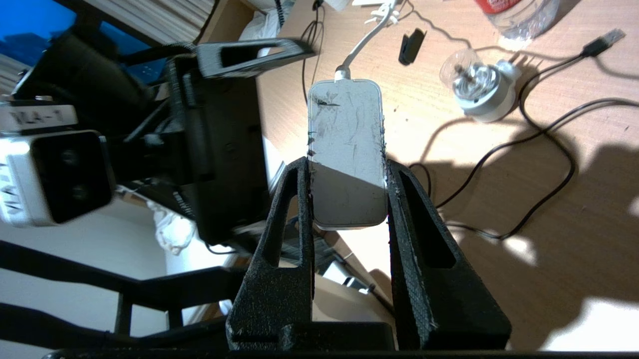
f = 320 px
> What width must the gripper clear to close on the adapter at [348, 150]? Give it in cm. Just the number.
2.7
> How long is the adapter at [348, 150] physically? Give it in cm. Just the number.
5.5
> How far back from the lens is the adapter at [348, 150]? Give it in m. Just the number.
0.113
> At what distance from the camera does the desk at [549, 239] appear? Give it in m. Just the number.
0.300
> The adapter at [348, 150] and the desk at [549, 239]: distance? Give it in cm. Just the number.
28.6
